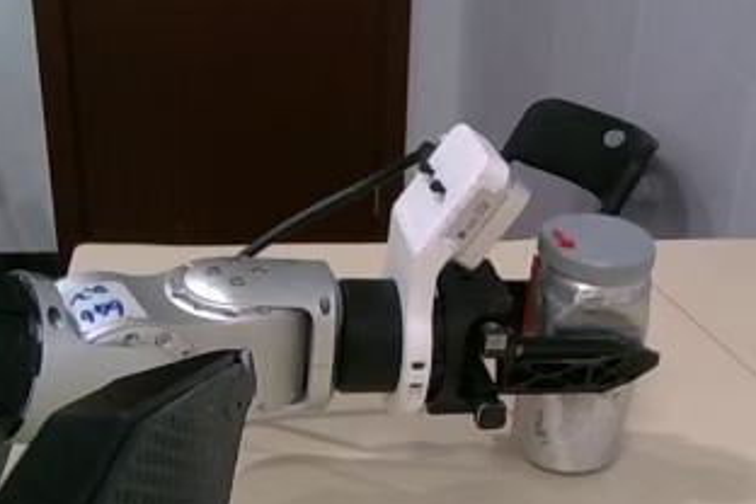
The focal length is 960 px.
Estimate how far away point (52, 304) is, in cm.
32.3
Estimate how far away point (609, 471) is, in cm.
46.7
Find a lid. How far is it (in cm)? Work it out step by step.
Location: (597, 250)
Opposite edges: (539, 249), (655, 249)
Size in pixels = 655 - 539 = 116 px
Actual size ≈ 5.2 cm
Distance = focal length × actual size / size in pixels = 960 × 5.2 / 116 = 43.0 cm
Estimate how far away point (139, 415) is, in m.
0.075
